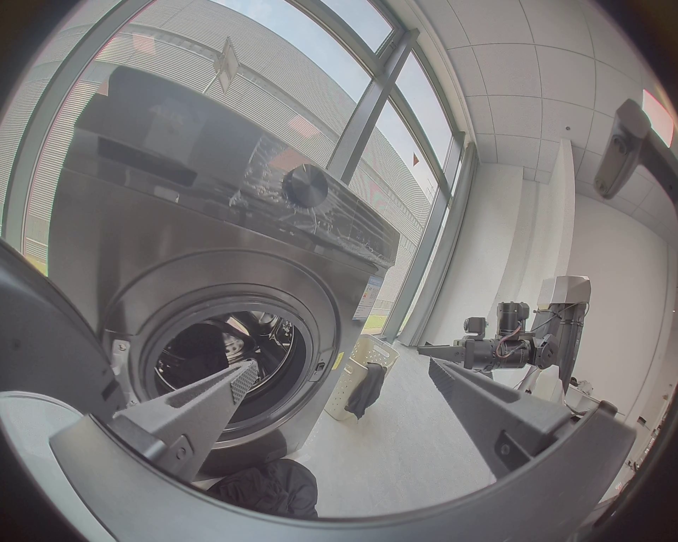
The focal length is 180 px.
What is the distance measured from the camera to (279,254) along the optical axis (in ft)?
0.820

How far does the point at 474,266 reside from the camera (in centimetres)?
181.4

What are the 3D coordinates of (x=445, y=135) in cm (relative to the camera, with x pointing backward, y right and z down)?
(-165.8, 125.4, -158.0)

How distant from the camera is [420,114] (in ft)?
4.017

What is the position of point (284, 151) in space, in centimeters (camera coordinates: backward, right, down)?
(-20.3, -6.9, -15.1)

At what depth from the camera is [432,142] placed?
4.853 feet

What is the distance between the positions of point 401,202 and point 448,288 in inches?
46.95

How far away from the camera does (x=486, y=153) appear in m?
1.859

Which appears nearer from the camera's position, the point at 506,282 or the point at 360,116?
the point at 360,116

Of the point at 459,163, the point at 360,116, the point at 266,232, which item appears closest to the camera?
the point at 266,232

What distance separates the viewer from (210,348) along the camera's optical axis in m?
0.480

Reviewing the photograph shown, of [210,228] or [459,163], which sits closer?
[210,228]

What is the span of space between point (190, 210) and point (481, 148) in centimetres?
318.2

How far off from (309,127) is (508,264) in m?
2.281

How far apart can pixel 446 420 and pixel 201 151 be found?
1.638 metres

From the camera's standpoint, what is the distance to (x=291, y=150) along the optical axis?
0.210 metres

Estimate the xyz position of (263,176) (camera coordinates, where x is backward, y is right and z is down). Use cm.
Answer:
(-19.3, -8.7, -11.0)

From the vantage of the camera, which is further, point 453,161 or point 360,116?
point 453,161

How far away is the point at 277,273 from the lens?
0.857ft

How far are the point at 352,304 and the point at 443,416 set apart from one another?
1.297m

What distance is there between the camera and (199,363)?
1.341 ft

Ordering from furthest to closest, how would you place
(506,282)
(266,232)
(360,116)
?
1. (506,282)
2. (360,116)
3. (266,232)

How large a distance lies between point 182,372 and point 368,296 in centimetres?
54.1
